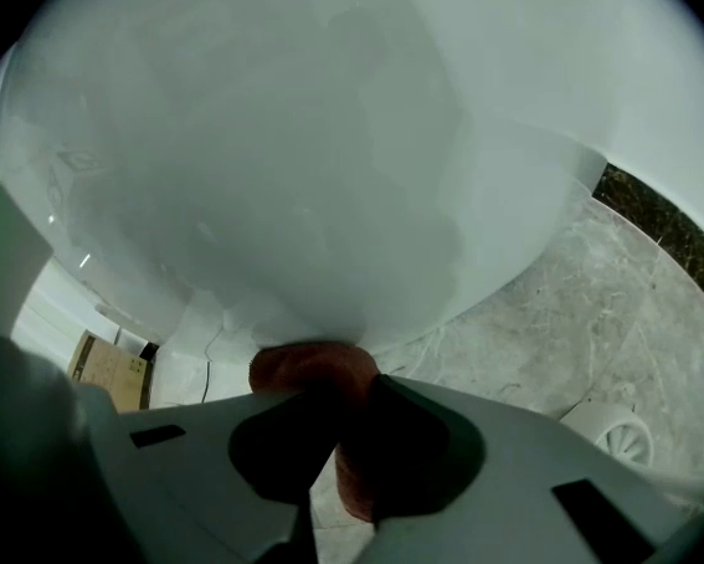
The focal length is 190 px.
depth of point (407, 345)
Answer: About 0.278 m.
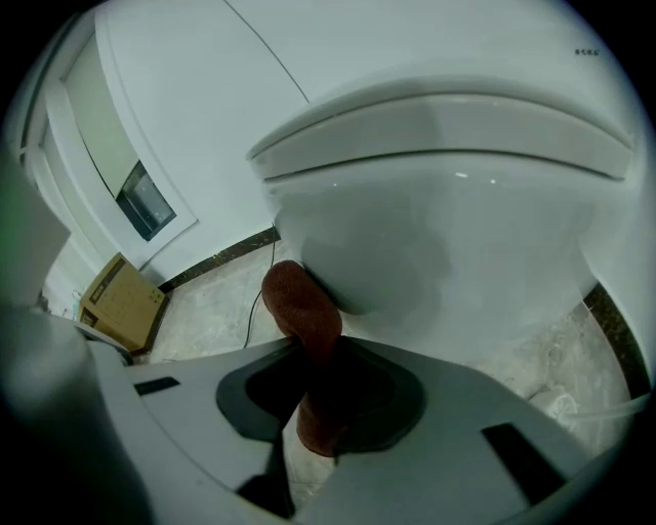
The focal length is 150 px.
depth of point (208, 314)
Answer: About 0.650 m.
